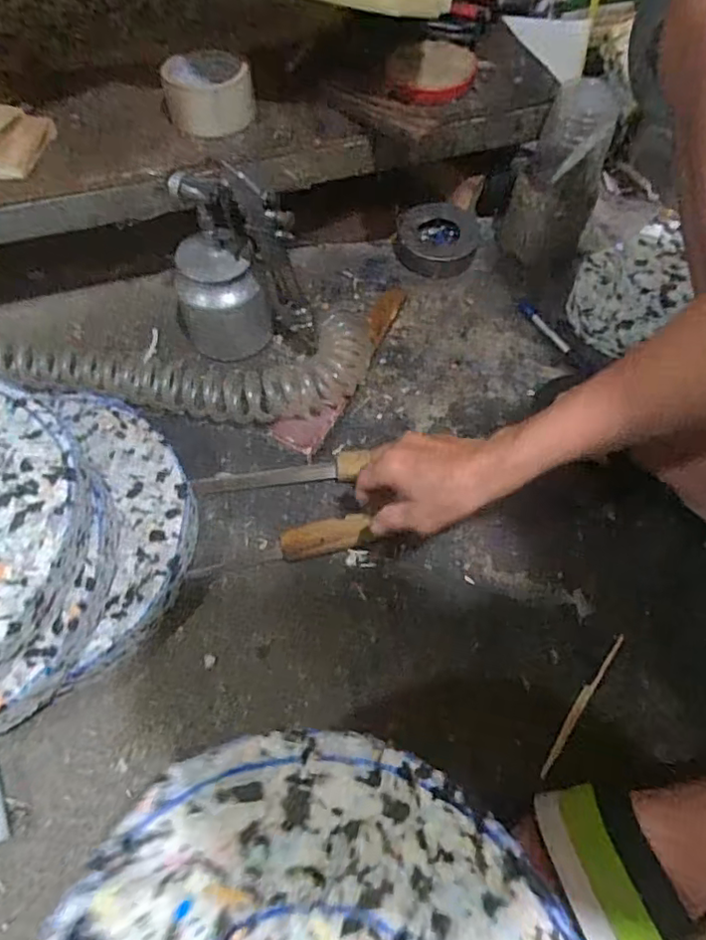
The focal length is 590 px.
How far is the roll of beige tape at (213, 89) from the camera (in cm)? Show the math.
Endpoints: (163, 94), (254, 94)
Real size ≈ 9.8 cm
Apparent size = 254 - 163 = 91 px
Depth = focal length * real size / apparent size = 590 * 9.8 / 91 = 63.5 cm
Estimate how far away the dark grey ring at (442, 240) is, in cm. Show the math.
Endpoints: (394, 240), (480, 240)
Real size ≈ 11.5 cm
Apparent size = 480 - 394 = 86 px
Depth = focal length * real size / apparent size = 590 * 11.5 / 86 = 78.9 cm
